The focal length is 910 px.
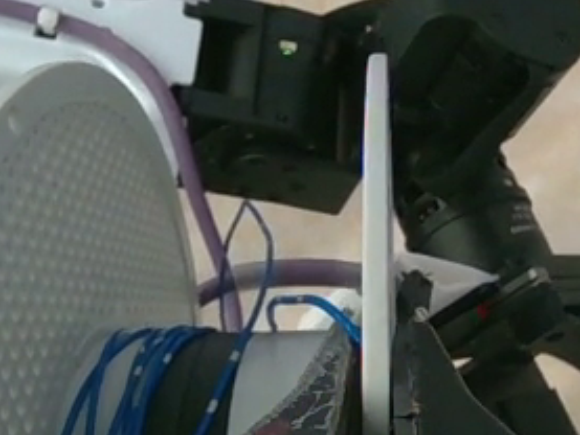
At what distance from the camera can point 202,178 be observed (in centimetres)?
38.8

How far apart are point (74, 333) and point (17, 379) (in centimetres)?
2.2

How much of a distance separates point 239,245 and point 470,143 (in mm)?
383

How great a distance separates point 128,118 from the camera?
20.8 centimetres

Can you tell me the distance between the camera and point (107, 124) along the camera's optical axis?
0.20 m

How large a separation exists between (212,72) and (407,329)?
0.25 m

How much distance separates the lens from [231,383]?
0.593 feet

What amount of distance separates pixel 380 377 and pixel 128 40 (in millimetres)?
277

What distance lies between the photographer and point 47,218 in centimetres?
17.1

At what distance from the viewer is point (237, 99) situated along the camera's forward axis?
0.36 metres

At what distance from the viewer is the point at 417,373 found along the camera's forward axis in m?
0.11

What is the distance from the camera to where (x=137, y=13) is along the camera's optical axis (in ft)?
1.22

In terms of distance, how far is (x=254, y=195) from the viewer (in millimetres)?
396

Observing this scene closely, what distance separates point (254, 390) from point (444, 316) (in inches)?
7.18

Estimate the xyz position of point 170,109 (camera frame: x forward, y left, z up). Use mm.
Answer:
(355, 44, 41)

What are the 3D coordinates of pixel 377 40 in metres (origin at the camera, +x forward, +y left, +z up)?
(0.372, -0.037, 0.073)

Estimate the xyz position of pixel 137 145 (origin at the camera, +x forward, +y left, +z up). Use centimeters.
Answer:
(21.3, 3.4, 1.7)
